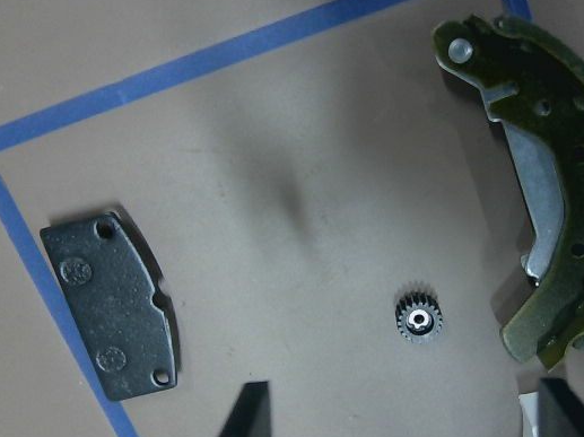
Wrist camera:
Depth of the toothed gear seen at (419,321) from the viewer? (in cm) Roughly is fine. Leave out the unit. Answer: 25
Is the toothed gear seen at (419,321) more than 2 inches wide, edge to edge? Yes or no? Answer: no
